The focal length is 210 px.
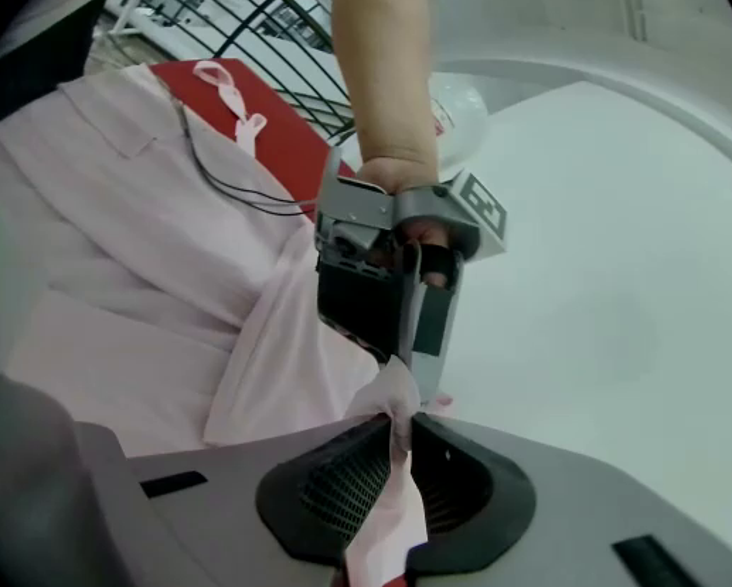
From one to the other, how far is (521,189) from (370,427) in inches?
30.69

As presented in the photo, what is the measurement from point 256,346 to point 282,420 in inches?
2.67

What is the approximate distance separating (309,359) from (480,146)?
101.6cm

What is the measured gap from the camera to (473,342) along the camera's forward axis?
1.510 ft

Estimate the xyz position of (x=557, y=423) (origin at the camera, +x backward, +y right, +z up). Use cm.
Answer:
(-26.9, 36.4, -25.0)

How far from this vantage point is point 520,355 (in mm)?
377

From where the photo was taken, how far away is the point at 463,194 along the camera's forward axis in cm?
13.7

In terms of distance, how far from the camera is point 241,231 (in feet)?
0.756

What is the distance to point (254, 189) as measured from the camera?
0.272 m

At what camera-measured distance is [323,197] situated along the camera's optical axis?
0.132m

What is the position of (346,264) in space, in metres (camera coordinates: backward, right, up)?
(-0.162, -0.015, 0.022)

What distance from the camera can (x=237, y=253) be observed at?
0.213m

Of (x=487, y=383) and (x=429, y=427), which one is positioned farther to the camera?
(x=487, y=383)

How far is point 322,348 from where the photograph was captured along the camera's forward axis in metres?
0.235

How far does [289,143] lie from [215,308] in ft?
1.483

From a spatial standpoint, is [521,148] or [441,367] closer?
[441,367]

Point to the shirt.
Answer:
(108, 263)

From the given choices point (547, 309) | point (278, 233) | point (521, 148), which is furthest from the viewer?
point (521, 148)
